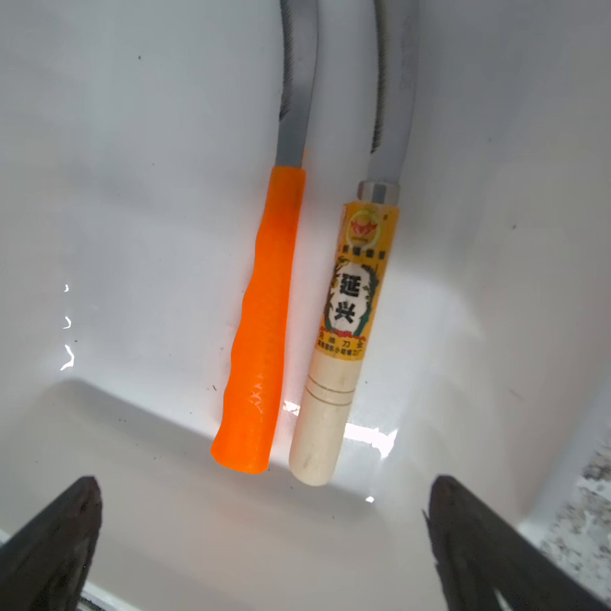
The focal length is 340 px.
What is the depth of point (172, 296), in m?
0.187
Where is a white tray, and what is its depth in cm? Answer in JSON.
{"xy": [88, 119], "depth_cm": 17.6}
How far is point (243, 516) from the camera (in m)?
0.180
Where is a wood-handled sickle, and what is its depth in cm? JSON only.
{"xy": [370, 215], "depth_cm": 13.8}
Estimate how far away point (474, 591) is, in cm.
8.0
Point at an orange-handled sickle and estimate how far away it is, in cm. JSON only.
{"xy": [251, 395], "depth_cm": 17.2}
